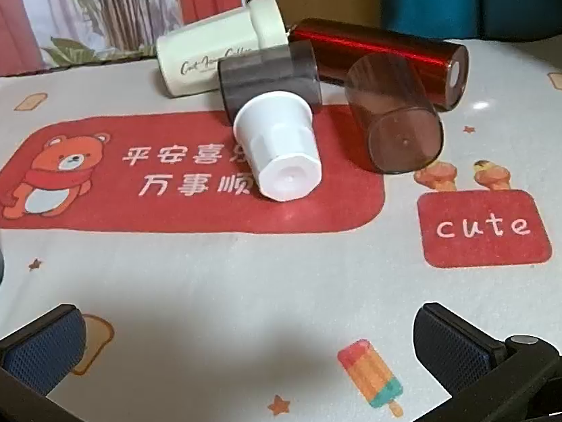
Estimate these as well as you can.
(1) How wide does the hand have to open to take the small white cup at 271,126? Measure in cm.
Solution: Approximately 5.3 centimetres
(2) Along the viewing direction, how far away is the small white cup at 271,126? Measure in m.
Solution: Approximately 0.370 metres
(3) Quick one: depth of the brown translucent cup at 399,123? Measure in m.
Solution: Approximately 0.360 metres
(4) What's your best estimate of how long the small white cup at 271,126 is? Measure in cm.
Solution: Approximately 8.6 centimetres
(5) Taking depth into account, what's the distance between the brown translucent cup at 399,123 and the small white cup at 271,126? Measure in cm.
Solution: Approximately 9.5 centimetres
